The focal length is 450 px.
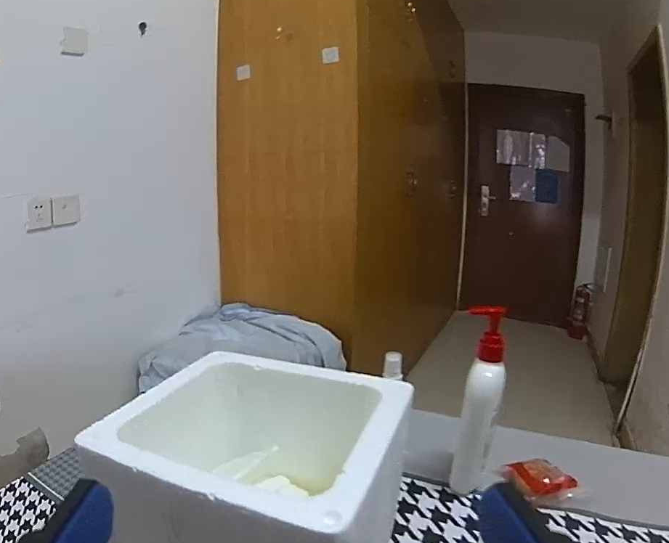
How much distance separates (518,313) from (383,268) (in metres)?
2.353

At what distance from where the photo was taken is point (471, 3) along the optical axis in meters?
2.851

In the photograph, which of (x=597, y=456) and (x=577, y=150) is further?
(x=577, y=150)

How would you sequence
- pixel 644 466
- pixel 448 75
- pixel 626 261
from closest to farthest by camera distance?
pixel 644 466 → pixel 626 261 → pixel 448 75

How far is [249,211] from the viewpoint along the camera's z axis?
5.533 ft

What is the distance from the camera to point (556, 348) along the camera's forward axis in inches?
119.33

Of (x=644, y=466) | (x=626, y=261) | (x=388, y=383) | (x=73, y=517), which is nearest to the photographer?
(x=73, y=517)

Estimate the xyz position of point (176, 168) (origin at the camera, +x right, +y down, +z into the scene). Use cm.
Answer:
(-55.3, -38.6, 150.4)

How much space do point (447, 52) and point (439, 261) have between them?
59.66 inches

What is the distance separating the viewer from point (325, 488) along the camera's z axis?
1.133ft

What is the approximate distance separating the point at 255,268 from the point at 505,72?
9.994 feet

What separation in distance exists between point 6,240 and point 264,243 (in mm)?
948

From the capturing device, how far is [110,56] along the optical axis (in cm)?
117.2

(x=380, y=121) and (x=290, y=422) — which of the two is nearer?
(x=290, y=422)

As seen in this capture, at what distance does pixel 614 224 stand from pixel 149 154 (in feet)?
9.522

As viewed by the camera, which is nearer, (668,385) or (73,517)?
(73,517)

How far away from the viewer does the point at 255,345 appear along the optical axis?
1.456 m

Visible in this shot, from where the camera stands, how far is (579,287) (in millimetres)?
3381

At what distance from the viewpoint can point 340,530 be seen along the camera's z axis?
172 millimetres

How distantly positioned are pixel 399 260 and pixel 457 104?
1.867 m

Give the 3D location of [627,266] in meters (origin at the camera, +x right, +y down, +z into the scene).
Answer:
(1.791, -0.117, 2.310)

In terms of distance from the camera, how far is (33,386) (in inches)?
40.07

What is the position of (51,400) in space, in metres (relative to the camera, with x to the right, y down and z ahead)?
(-0.829, 0.347, 1.072)
